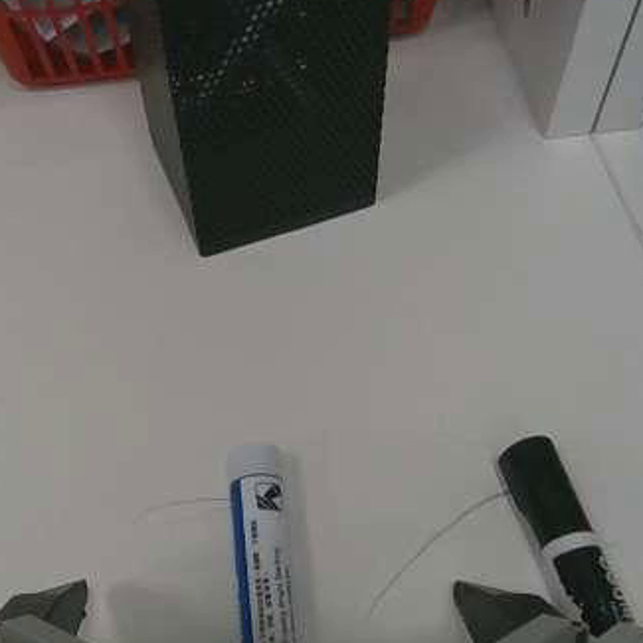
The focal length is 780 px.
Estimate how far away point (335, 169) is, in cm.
27.6
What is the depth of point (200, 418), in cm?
25.6
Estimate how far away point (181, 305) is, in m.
0.281
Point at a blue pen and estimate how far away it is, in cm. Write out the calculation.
Pixel: (260, 552)
Edge pixels: (233, 557), (290, 553)
Size in the image = √((290 − 233)² + (557 − 553)²) = 57 px
Physical size ≈ 1.6 cm
Distance = focal length × physical size ÷ size in the image = 780 × 1.6 ÷ 57 = 21.9 cm
